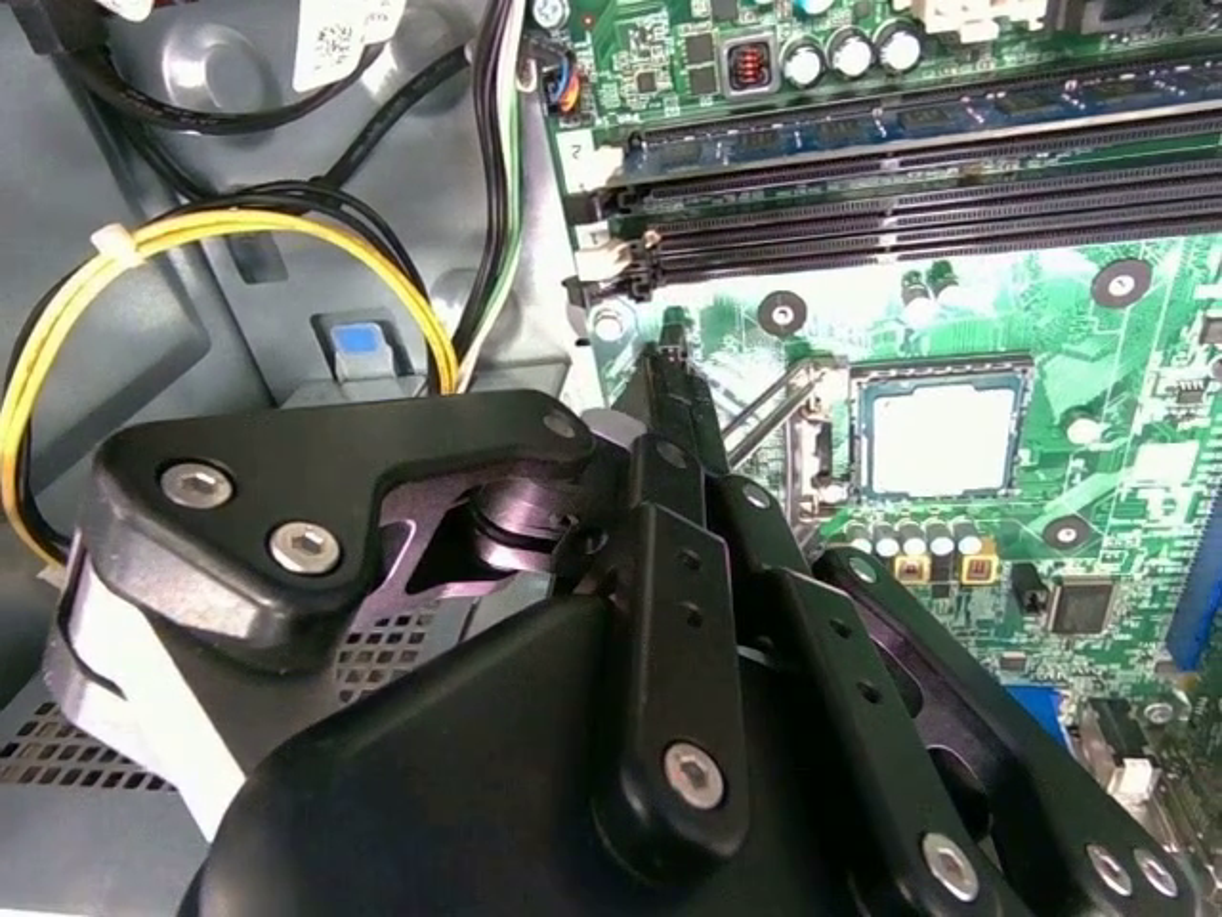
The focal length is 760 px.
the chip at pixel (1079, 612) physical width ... 1.6 cm.
